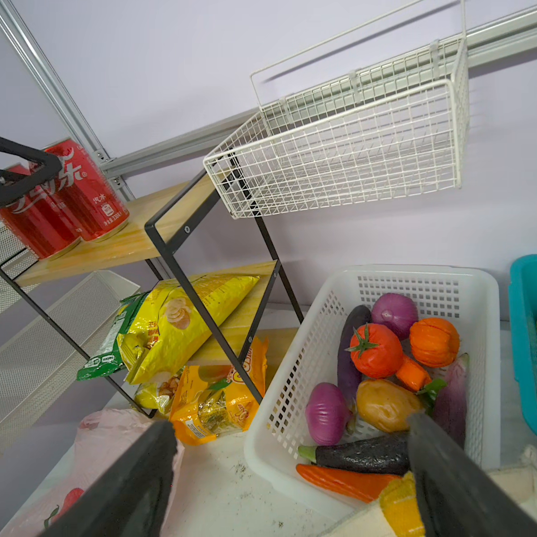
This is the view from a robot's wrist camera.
Query: For someone standing in front of the camera and facing it, is the tomato at (374, 345) to their right or left?
Result: left
Query: If the image were wrongly displayed as its mirror image, which way would one look from the tomato at (374, 345) to find the red cola can at (81, 193), left or right?
Result: right
Query: If the photo were flipped upside down, which of the tomato at (374, 345) or the red cola can at (81, 193) would end up nearer the bottom edge?
Result: the red cola can
